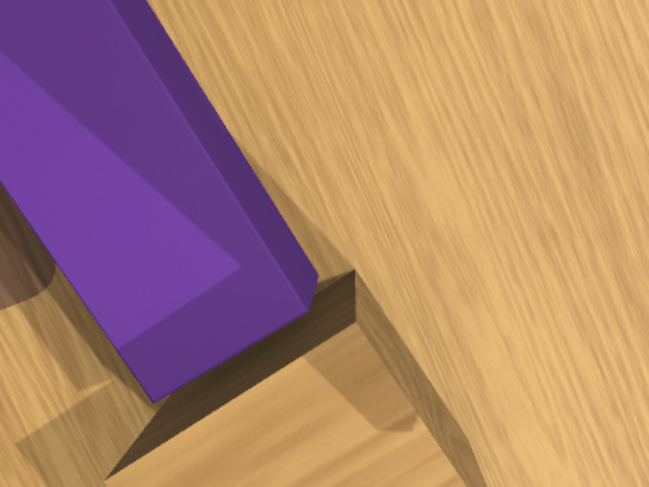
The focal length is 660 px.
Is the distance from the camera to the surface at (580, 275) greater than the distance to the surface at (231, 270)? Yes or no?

yes

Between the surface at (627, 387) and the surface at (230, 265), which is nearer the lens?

the surface at (230, 265)

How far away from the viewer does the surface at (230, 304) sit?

13.8 centimetres

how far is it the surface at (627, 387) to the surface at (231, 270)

11.8 centimetres

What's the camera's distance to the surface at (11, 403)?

19.0 centimetres

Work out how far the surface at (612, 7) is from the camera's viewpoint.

16.9 centimetres

